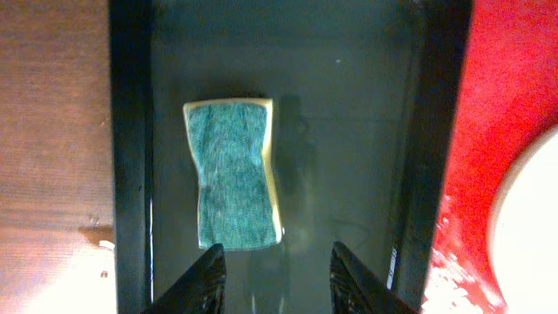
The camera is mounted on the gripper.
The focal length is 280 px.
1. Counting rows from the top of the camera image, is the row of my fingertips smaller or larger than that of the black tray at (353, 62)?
larger
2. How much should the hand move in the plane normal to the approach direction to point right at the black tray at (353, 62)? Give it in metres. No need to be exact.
right: 0.05 metres; up: 0.05 metres
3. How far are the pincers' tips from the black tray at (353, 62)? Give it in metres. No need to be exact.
0.14 metres
